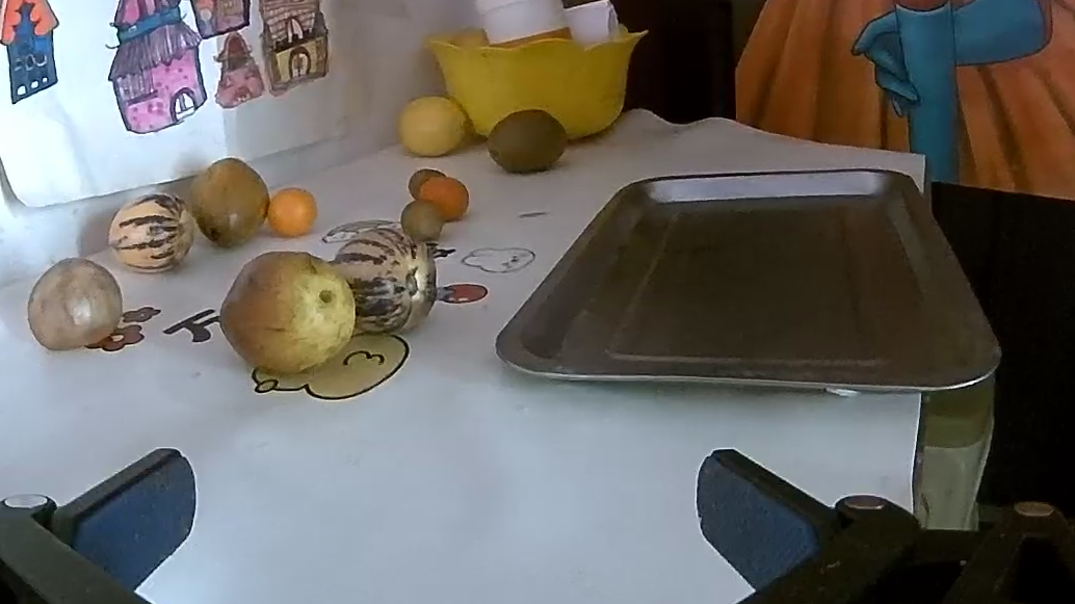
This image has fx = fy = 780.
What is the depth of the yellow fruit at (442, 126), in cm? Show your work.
True size ≈ 6.4 cm
Edges: (398, 126), (468, 126)
Size in the image = 468 - 398 = 70 px
Distance from the camera = focal length * true size / size in the image = 780 * 6.4 / 70 = 71.3 cm
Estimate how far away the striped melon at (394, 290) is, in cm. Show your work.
True size ≈ 4.8 cm
Edges: (371, 229), (409, 329)
Size in the image = sqrt((409 - 371)^2 + (329 - 229)^2) = 107 px
Distance from the camera = focal length * true size / size in the image = 780 * 4.8 / 107 = 35.0 cm
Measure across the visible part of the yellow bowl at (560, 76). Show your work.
True size ≈ 16.9 cm
Edges: (446, 83), (626, 85)
Size in the image = sqrt((626 - 446)^2 + (85 - 83)^2) = 180 px
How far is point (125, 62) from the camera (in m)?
0.50
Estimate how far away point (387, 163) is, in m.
0.69
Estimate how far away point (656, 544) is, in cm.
21.0
